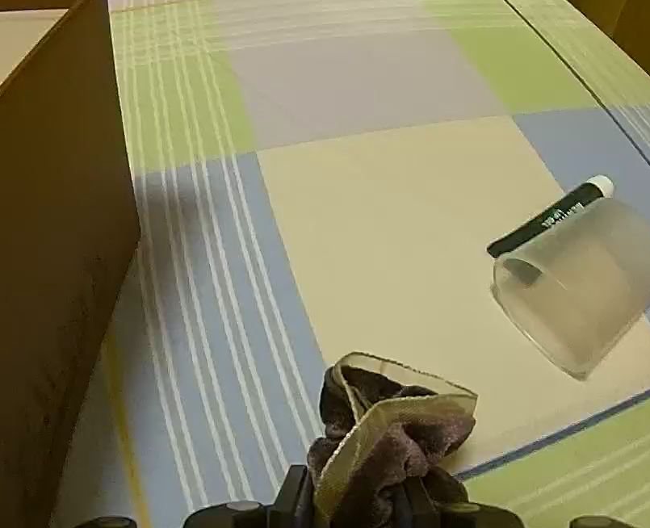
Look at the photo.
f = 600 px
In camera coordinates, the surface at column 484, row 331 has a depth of 23.4 cm.
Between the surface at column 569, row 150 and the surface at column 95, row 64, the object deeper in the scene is the surface at column 569, row 150.
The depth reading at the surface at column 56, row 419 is 17.8 cm.
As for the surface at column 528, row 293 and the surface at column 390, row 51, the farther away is the surface at column 390, row 51.
